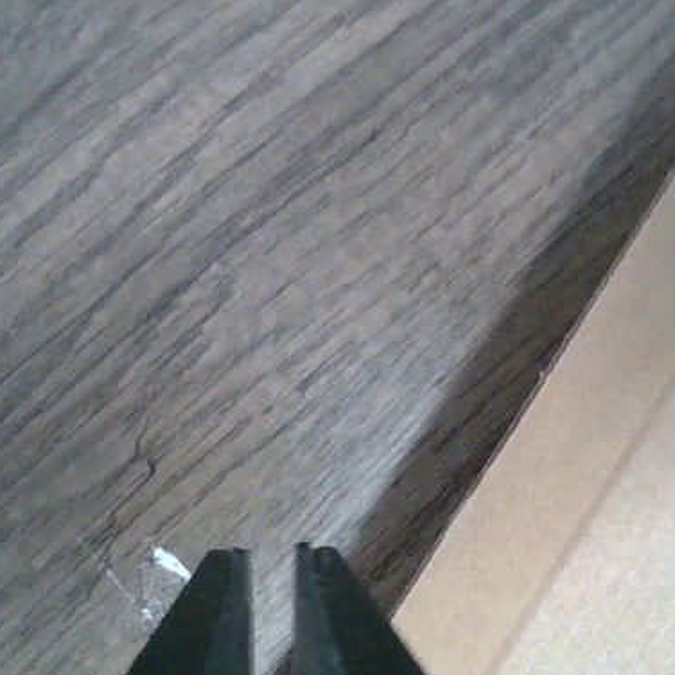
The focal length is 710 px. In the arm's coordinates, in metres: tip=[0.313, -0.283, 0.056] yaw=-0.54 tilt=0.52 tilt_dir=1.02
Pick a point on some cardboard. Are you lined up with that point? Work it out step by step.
Cardboard: at (627, 591)
Spot straight below the gripper: (272, 524)
Offset right in the image ~ 0.072 m
Offset up in the image ~ -0.014 m
Image right, in the arm's axes = (cos(yaw), sin(yaw)) = (cos(-0.54), sin(-0.54)) = (0.858, -0.514)
Image up, in the arm's axes = (-sin(yaw), cos(yaw)) = (0.514, 0.858)
Move = offset right * image right + offset up * image up = 0.072 * (0.858, -0.514) + (-0.014) * (0.514, 0.858) = (0.055, -0.049) m
New position = tip + move = (0.313, -0.283) + (0.055, -0.049) = (0.368, -0.332) m
Length of the move = sqrt(0.055**2 + (-0.049)**2) = 0.074 m
Lined up (within 0.02 m)? 0.074 >= 0.02, so no
